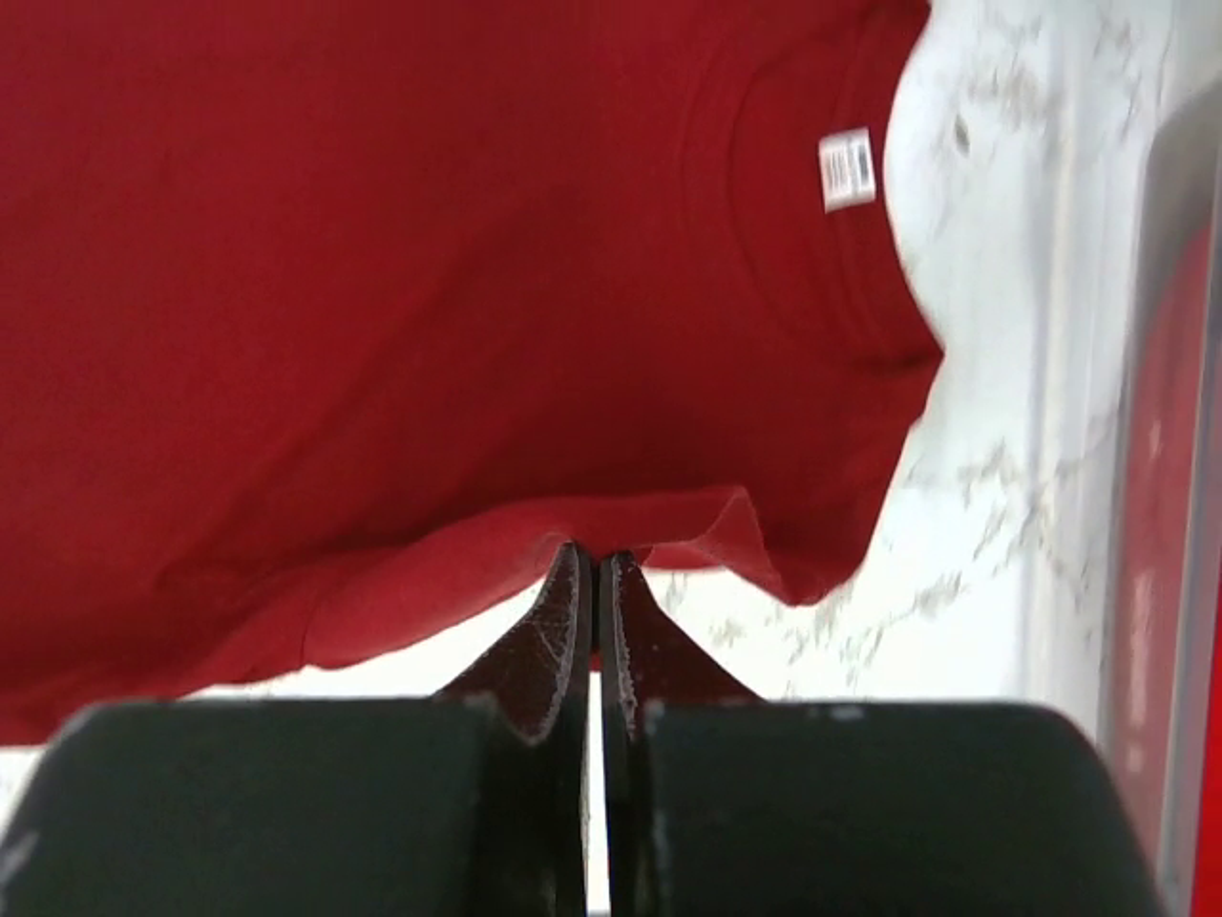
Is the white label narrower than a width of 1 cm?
no
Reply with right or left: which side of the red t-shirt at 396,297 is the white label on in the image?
right
